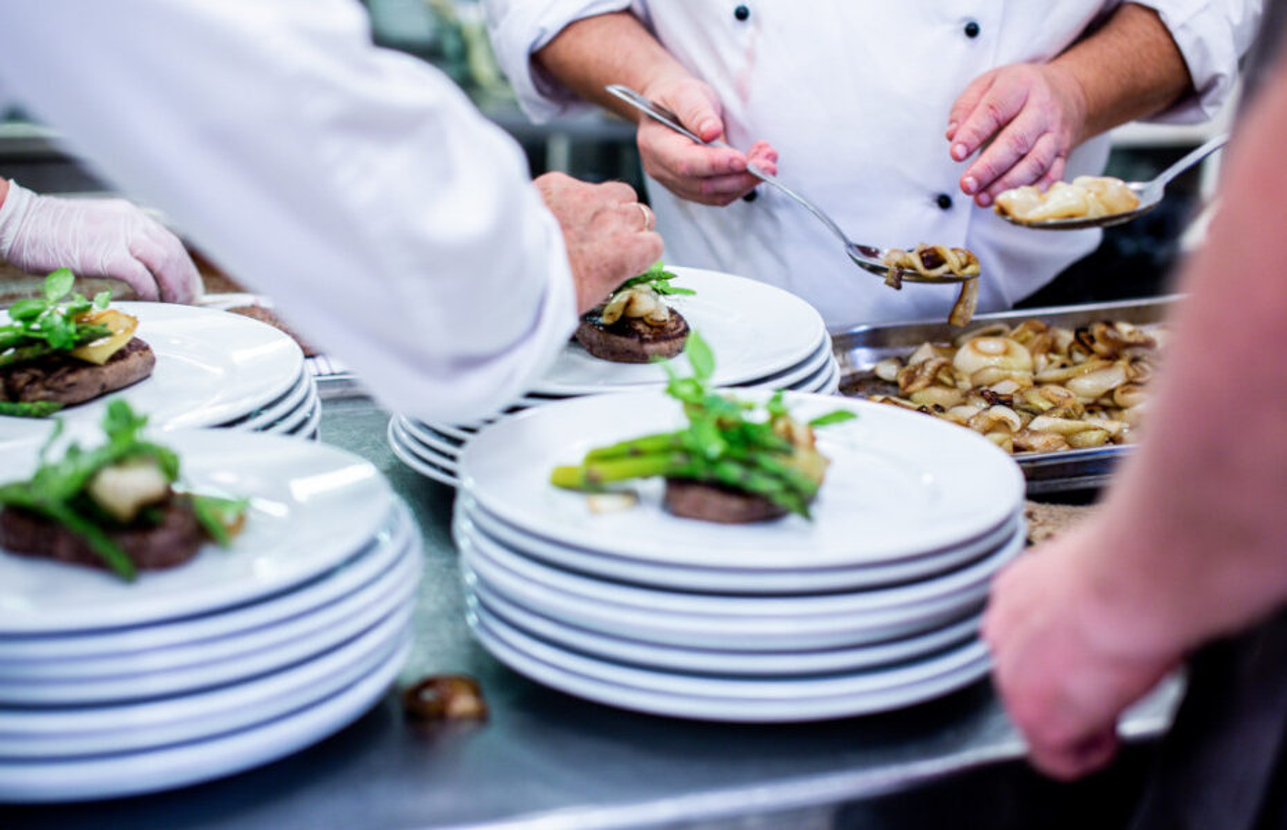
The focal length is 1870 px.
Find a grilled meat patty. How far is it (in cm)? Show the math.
Position in the image: (717, 502)
Edges: (666, 494), (785, 515)
Apparent span = sqrt((785 - 666)**2 + (515 - 494)**2) = 121 px
Real span ~ 5.7 cm
Distance from the camera = focal length * real span / apparent span = 1870 * 5.7 / 121 = 88.1 cm
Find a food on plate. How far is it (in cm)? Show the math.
Position in the image: (716, 454)
Edges: (555, 468), (821, 454)
Apparent span = sqrt((821 - 555)**2 + (468 - 454)**2) = 266 px
Real span ~ 12.6 cm
Distance from the camera = focal length * real span / apparent span = 1870 * 12.6 / 266 = 88.6 cm
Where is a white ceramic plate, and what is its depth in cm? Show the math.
Position in the image: (725, 573)
Edges: (455, 531), (1020, 531)
Apparent span = 1020 - 455 = 565 px
Real span ~ 24.8 cm
Distance from the camera = focal length * real span / apparent span = 1870 * 24.8 / 565 = 82.1 cm
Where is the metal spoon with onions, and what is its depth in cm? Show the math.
Position in the image: (850, 246)
Edges: (606, 86), (966, 280)
Apparent span = sqrt((966 - 606)**2 + (280 - 86)**2) = 409 px
Real span ~ 29.5 cm
Distance from the camera = focal length * real span / apparent span = 1870 * 29.5 / 409 = 134.9 cm
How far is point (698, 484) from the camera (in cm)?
88.2
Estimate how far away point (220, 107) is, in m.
0.780
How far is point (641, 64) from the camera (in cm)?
156.6
